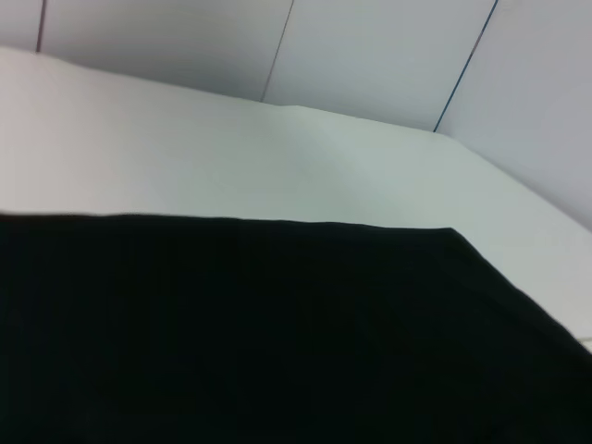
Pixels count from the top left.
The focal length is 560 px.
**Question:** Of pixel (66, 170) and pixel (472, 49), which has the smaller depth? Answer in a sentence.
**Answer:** The nearer to the camera, of pixel (66, 170) and pixel (472, 49), is pixel (66, 170).

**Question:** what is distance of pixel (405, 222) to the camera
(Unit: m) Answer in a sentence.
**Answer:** Pixel (405, 222) is at a depth of 0.683 metres.

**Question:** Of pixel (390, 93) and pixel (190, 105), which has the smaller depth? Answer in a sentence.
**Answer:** Between pixel (390, 93) and pixel (190, 105), the one more in the foreground is pixel (190, 105).

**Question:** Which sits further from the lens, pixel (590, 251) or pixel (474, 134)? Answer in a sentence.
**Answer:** Of pixel (474, 134) and pixel (590, 251), the camera is farther from pixel (474, 134).

